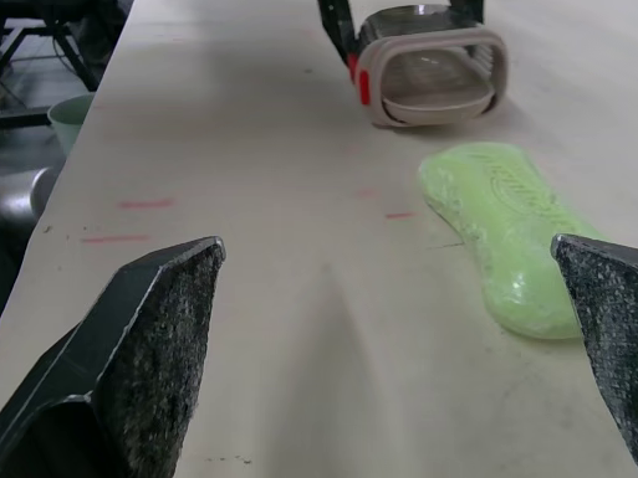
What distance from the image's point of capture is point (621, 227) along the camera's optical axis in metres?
0.187

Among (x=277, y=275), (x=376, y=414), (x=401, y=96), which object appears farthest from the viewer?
(x=401, y=96)

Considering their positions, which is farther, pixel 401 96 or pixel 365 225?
pixel 401 96

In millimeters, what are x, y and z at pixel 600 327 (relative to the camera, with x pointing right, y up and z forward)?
(50, -16, 84)

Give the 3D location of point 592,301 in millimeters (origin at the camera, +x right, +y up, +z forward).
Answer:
(51, -11, 87)

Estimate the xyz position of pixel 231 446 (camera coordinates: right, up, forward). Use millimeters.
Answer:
(-20, -49, 116)

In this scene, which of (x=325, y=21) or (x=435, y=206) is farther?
(x=325, y=21)

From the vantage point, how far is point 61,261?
16.5 centimetres

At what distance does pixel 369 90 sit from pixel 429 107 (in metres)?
0.029

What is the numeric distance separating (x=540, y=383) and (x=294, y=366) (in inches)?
2.64

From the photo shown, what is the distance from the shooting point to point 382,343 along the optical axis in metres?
0.140

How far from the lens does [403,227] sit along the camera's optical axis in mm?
180

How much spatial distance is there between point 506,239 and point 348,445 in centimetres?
7.9

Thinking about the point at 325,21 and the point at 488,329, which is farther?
the point at 325,21

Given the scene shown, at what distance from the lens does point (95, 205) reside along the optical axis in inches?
7.48

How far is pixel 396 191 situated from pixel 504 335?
0.078m

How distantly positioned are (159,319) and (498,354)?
3.96 inches

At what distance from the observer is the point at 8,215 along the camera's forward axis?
0.343 metres

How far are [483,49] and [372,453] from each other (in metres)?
0.190

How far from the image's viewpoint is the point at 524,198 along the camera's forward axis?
6.41 inches

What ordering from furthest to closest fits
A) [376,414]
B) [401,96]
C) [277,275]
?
[401,96], [277,275], [376,414]

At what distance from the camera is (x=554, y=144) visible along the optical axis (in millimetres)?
243

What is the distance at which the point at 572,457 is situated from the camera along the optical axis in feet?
0.373
